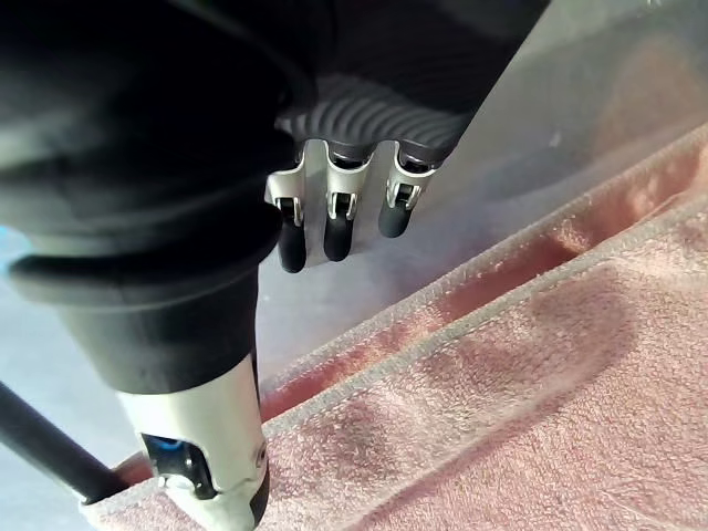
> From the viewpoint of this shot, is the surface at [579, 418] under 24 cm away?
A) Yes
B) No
A
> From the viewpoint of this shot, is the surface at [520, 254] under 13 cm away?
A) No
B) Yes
A
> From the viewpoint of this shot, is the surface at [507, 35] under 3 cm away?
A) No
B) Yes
A
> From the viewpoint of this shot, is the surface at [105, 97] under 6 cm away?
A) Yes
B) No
A
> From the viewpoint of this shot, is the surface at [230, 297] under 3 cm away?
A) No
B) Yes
A
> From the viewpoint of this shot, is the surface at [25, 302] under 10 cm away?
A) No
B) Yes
A
